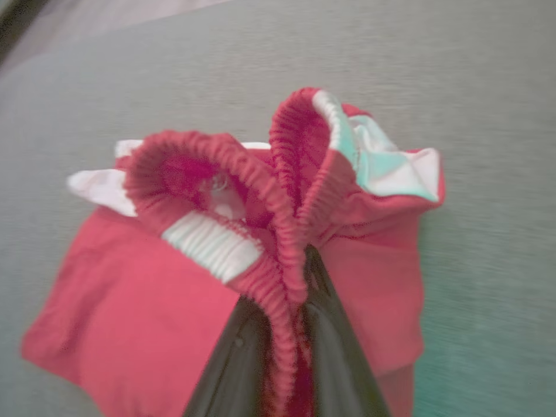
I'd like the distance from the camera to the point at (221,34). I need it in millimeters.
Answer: 278
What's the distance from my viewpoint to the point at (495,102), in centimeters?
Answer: 15.9
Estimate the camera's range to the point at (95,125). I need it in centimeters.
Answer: 27.3
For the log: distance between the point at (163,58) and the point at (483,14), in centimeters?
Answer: 26.7
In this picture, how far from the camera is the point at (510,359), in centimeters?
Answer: 11.1
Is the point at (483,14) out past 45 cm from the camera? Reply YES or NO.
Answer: NO
